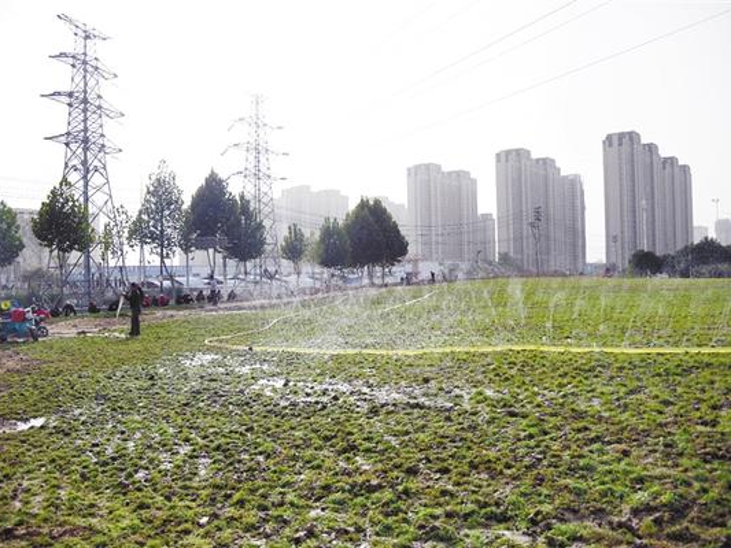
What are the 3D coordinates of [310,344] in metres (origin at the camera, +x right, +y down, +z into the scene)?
(-1.77, 2.27, 19.56)

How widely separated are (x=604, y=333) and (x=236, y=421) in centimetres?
1093

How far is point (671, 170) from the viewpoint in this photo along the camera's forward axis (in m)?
57.5

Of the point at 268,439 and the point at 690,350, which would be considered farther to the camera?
the point at 690,350

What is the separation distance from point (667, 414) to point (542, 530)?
3.37 metres

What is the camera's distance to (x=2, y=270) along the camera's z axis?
67847mm

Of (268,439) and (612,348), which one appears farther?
(612,348)

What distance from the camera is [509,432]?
8344 millimetres

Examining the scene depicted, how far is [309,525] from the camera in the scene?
6.33 meters

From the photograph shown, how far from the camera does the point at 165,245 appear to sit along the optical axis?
5842cm

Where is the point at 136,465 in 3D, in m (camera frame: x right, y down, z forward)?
(-3.17, 2.65, 8.39)

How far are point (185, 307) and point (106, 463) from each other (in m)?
36.0

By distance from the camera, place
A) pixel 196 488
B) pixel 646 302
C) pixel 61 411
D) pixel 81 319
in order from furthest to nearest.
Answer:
1. pixel 81 319
2. pixel 646 302
3. pixel 61 411
4. pixel 196 488

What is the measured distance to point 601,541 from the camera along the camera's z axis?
220 inches

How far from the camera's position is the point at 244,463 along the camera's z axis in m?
8.21

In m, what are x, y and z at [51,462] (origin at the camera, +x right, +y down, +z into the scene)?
(-4.45, 2.67, 8.56)

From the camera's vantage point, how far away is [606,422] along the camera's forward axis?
26.9ft

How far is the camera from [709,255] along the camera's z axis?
212ft

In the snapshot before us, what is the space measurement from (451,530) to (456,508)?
16.1 inches

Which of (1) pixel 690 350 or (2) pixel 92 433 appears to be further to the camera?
(1) pixel 690 350

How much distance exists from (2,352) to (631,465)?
20.3m

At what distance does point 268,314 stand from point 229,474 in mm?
25902

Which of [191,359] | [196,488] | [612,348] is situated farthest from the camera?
[191,359]
